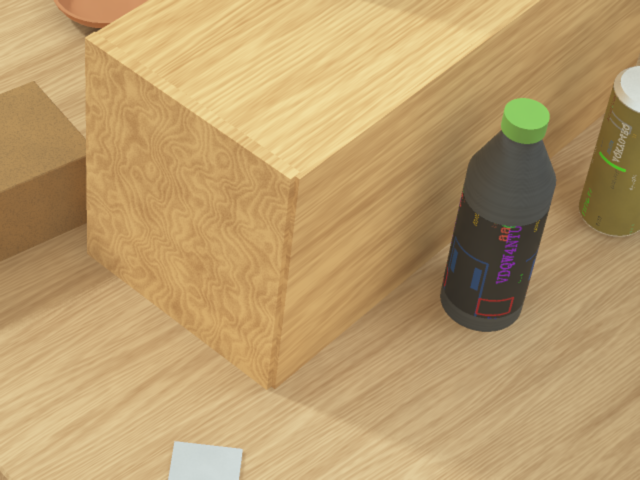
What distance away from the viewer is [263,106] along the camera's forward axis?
106.7 cm

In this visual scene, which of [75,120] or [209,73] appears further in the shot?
[75,120]

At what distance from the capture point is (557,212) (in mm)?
1319

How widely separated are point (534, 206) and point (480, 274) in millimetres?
74

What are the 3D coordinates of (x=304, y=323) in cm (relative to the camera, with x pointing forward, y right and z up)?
(115.3, -1.0, -5.6)

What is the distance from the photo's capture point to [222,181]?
3.528ft

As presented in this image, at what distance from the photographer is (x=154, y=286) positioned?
1.204 meters

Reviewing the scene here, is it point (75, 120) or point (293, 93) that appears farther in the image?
point (75, 120)

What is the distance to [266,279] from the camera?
3.612ft

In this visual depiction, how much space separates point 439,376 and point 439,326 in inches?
1.81

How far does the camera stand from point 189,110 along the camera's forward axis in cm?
105.9

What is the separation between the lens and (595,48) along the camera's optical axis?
4.272ft

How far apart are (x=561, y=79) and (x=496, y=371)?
234mm

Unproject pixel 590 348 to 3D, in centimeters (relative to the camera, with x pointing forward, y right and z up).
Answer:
(122.7, 19.5, -7.8)

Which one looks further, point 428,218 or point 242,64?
point 428,218

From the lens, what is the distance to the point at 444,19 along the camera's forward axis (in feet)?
3.747

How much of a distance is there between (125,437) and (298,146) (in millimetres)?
240
